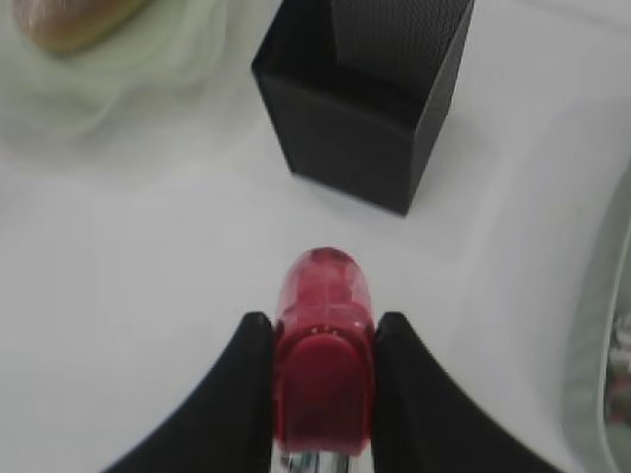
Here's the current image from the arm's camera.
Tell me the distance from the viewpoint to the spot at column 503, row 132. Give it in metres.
About 0.33 m
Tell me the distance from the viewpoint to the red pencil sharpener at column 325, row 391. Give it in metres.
About 0.11 m
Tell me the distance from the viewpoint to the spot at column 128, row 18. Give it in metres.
About 0.37 m
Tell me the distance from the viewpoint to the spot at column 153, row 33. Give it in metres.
About 0.37 m
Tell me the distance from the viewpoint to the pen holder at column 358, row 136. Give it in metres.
About 0.25 m
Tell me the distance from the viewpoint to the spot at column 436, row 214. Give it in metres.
About 0.32 m
